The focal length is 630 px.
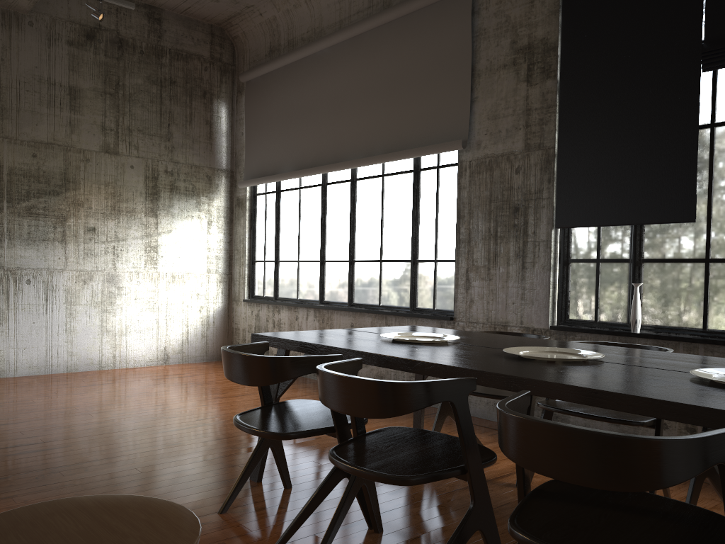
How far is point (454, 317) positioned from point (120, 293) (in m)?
5.01

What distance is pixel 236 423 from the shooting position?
3.54 m

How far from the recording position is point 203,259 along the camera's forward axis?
32.1 ft

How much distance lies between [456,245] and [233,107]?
521cm

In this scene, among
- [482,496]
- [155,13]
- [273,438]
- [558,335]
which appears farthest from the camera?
[155,13]

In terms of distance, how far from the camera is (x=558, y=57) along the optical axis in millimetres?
5712

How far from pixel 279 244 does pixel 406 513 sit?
6087 mm

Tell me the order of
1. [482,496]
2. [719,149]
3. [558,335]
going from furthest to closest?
[558,335] > [719,149] > [482,496]

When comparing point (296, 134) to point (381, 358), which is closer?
point (381, 358)

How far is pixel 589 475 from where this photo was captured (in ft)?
5.97

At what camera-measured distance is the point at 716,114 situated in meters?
4.80

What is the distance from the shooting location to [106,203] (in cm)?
878

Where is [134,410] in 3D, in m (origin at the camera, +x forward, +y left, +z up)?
(6.34, 2.30, -1.19)

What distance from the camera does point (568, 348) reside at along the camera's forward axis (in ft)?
11.8

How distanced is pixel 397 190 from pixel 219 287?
12.7ft

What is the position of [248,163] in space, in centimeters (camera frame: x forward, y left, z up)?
(970, 177, 198)

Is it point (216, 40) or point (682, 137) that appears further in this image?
point (216, 40)

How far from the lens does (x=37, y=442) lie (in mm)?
5090

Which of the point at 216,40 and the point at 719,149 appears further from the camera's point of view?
the point at 216,40

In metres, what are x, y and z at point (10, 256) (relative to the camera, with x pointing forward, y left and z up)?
(8.02, 4.50, 0.45)

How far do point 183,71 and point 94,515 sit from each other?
30.7 feet

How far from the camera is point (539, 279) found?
5848mm

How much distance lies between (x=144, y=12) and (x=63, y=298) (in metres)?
4.25
